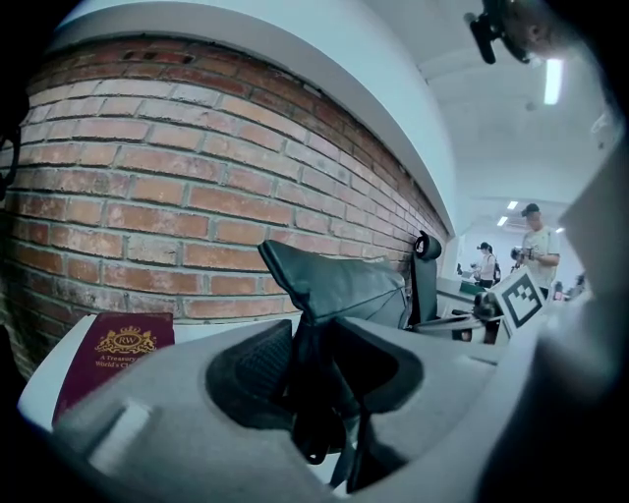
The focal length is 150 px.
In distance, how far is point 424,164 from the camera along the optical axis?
54.9 cm

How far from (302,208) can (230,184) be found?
18.3 cm

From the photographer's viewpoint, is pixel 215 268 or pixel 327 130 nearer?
pixel 215 268

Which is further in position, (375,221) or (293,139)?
(375,221)

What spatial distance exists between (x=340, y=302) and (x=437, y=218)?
1.78m

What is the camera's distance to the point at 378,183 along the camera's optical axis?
0.57 metres

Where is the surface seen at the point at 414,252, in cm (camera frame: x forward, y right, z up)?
(70.6, 53.9, -2.0)

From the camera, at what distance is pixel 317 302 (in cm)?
10.4

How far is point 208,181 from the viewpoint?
0.815 feet

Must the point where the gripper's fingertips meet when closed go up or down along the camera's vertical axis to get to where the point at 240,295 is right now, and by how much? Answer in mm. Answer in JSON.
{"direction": "down", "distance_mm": 54}

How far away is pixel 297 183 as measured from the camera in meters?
0.36

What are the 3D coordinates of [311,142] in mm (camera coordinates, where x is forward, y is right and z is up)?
(365, -7, 300)

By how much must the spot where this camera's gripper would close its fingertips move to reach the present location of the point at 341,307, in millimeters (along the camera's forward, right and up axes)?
(7, 15, 5)

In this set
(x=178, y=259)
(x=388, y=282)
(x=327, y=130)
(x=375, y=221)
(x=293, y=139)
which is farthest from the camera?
(x=375, y=221)

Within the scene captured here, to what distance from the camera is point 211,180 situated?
0.825ft

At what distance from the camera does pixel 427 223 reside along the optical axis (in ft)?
3.42

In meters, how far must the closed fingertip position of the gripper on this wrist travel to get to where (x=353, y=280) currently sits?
0.05

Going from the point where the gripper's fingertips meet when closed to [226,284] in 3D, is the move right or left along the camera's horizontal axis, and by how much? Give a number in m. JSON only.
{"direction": "left", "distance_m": 0.202}

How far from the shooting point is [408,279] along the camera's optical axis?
0.91 metres

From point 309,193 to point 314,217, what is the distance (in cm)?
7.0

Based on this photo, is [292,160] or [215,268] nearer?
[215,268]

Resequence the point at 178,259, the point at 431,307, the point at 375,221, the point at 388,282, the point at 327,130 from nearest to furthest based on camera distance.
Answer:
the point at 388,282 < the point at 178,259 < the point at 327,130 < the point at 375,221 < the point at 431,307

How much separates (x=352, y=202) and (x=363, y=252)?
7.75 inches

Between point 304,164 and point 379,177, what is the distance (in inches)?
14.88

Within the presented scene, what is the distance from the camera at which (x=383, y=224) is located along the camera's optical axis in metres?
0.62

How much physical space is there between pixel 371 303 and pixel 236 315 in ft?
1.04

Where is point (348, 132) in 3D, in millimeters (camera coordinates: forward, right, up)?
(435, 122, 414)
